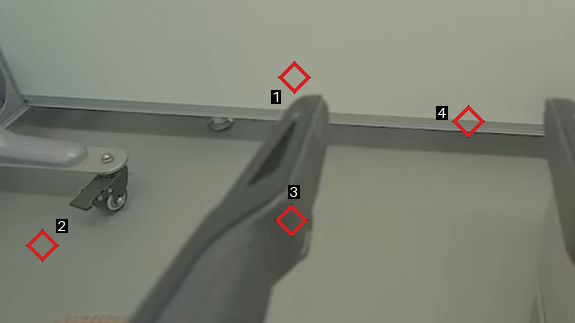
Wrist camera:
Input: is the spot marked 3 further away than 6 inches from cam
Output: no
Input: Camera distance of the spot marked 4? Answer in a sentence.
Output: It's roughly 29.3 inches from the lens.
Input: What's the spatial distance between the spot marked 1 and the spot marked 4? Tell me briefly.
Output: approx 10.0 inches
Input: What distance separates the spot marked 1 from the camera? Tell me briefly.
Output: Depth: 30.4 inches.
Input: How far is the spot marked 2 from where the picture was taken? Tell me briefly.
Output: 31.7 inches.
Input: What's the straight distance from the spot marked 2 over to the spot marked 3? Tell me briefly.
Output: Estimated: 30.7 inches.
